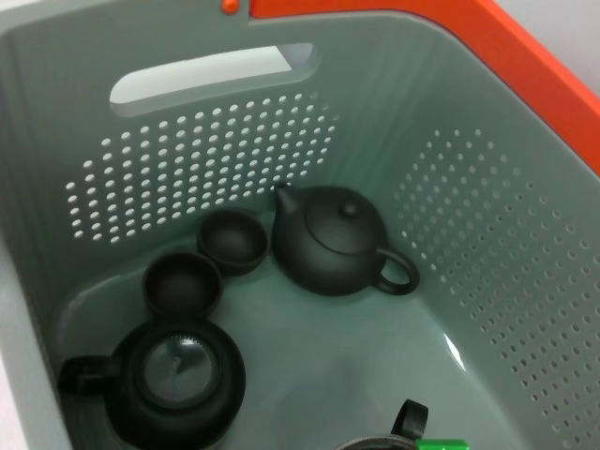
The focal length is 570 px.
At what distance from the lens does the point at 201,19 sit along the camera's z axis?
261 millimetres

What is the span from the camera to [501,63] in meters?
0.302

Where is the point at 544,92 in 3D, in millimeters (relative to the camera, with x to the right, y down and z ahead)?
(120, -67, 288)

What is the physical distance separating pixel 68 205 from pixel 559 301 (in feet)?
0.887

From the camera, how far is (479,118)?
32.1 centimetres

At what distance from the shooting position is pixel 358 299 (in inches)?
15.79

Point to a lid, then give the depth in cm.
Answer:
(174, 381), 30.7 cm

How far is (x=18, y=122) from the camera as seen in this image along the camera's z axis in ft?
0.794

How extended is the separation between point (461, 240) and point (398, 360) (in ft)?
0.299

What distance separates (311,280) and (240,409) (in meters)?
0.092

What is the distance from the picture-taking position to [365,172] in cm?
40.9

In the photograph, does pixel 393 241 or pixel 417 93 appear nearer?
pixel 417 93

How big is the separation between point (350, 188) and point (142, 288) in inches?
6.58

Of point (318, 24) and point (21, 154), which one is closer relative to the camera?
point (21, 154)

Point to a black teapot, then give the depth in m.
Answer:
(333, 248), 0.370 m

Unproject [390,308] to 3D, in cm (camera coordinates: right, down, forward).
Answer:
(6.0, 5.9, 40.3)

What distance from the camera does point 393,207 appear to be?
0.408 m

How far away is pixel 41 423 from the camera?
16.8 centimetres

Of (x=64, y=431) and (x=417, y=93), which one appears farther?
(x=417, y=93)

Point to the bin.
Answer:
(487, 226)
